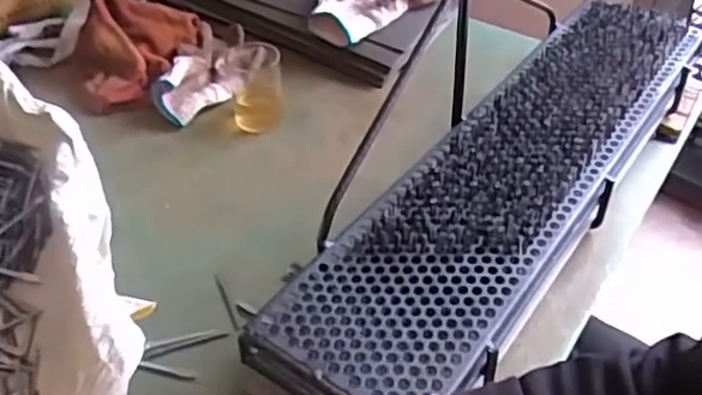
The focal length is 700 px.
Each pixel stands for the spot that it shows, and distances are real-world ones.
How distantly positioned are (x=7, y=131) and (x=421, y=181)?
17.50 inches

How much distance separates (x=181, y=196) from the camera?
69.8 centimetres

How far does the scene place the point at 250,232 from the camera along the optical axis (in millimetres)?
665

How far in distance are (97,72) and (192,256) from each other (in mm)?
316

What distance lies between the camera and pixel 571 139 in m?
0.62

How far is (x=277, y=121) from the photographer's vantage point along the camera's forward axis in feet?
2.59

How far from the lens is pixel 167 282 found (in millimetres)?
613

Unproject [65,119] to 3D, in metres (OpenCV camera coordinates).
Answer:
(-0.287, -0.080, 0.724)

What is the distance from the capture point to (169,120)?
0.78 metres

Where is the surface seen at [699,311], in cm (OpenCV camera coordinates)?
(67.3, 21.9, 133.7)

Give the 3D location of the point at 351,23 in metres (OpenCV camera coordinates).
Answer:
(0.001, -0.213, 0.846)

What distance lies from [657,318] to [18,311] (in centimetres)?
113.2

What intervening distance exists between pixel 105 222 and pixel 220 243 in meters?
0.11

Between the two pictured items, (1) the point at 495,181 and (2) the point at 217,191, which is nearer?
(1) the point at 495,181

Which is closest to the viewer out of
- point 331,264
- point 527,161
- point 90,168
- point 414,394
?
point 414,394

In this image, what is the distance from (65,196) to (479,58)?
0.52 meters

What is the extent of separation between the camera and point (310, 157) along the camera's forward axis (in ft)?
2.44

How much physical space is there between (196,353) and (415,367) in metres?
0.19

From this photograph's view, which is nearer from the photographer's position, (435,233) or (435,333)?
(435,333)

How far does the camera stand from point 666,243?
4.715 feet

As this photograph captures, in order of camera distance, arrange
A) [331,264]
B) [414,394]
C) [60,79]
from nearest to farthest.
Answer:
[414,394] → [331,264] → [60,79]

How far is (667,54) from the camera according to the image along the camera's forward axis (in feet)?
2.38

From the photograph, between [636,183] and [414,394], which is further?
[636,183]
